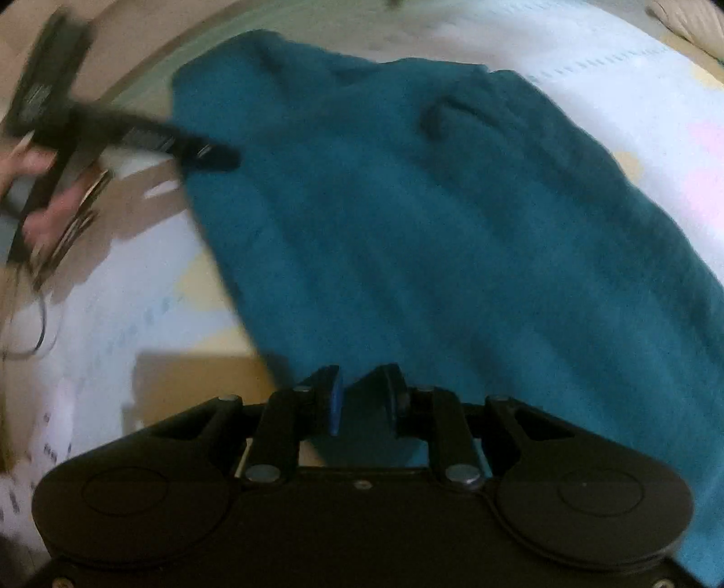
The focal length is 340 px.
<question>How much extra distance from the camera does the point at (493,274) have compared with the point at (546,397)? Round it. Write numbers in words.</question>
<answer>one inch</answer>
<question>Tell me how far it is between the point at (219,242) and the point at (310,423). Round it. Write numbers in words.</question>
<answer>five inches</answer>
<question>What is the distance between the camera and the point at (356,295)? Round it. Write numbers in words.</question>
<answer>six inches</answer>
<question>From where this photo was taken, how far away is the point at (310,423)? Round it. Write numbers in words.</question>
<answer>four inches</answer>
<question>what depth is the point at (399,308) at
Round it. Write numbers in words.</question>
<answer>six inches</answer>
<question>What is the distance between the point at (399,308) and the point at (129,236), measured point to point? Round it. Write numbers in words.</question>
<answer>eight inches</answer>
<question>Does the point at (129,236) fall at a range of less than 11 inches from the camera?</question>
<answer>yep</answer>
